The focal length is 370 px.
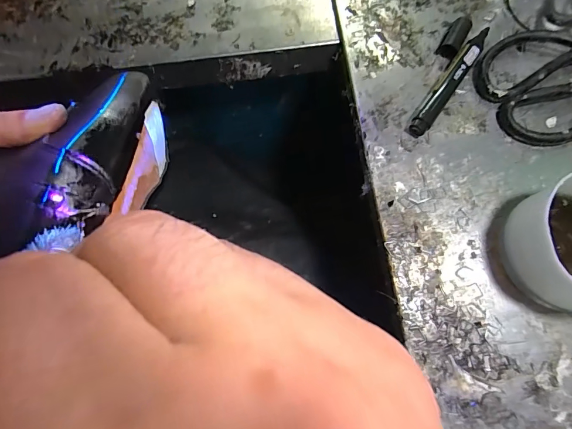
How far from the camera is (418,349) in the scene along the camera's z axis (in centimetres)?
27.4

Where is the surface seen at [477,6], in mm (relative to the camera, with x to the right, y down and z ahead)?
(185, -201, 358)

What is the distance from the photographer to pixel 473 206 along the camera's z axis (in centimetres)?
30.3

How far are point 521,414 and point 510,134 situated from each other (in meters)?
0.219

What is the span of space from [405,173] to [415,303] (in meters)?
0.107

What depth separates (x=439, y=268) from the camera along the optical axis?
290mm

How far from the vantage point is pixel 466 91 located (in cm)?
33.1

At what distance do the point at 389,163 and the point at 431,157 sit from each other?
0.036 metres

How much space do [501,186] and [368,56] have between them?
165 millimetres

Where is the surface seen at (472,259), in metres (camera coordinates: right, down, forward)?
(0.147, 0.036, 0.292)

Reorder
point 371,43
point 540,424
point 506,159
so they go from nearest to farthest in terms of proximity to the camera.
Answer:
point 540,424
point 506,159
point 371,43

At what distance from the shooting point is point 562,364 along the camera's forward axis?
0.880 feet

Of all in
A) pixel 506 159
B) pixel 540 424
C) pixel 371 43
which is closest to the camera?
pixel 540 424

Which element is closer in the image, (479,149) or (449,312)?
(449,312)

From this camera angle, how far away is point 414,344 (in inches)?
10.83

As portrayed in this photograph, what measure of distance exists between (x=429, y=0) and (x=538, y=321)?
1.001 ft

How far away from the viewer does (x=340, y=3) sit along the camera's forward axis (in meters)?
0.365

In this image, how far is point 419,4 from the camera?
1.180 ft

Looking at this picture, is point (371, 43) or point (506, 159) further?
point (371, 43)

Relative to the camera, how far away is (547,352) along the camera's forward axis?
271 millimetres

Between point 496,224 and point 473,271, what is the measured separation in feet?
0.146

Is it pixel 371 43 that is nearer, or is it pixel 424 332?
pixel 424 332

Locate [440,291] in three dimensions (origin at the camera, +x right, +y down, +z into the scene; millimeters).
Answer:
(119, 59, 285)
